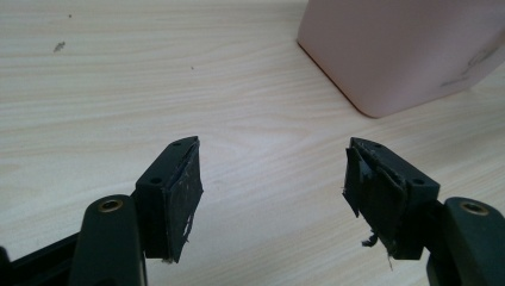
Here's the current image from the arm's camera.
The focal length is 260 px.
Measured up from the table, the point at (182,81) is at 0 mm.
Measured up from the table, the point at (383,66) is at 53 mm.
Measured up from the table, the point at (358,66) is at 36 mm.
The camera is 165 mm above the table.
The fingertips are 73 mm off the table.
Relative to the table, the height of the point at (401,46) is 73 mm.
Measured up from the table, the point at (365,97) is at 19 mm.
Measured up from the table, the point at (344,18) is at 60 mm.
